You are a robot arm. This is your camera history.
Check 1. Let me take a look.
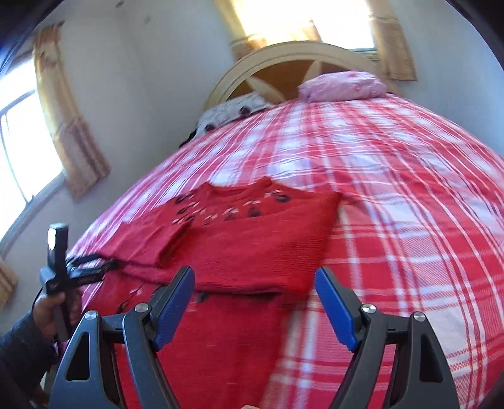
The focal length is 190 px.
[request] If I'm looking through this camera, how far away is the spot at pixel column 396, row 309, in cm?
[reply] 11.5
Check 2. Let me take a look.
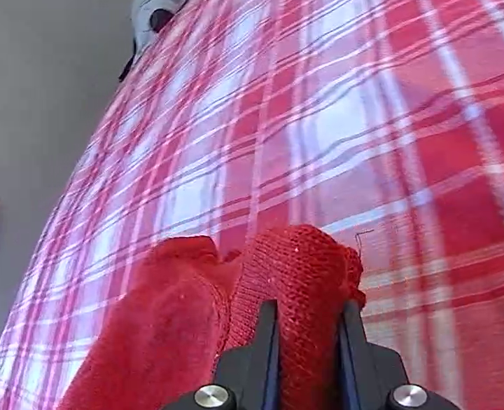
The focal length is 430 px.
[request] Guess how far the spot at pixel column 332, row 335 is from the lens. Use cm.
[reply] 10.3
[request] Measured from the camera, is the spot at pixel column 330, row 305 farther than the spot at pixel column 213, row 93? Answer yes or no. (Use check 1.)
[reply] no
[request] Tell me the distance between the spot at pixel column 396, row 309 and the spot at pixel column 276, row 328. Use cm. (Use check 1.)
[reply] 10.3
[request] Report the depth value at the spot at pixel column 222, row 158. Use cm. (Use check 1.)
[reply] 59.9
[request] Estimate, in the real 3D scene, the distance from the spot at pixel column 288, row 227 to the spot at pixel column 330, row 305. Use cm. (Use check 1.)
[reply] 15.6
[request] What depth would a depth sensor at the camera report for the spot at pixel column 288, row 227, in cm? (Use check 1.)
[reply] 23.8
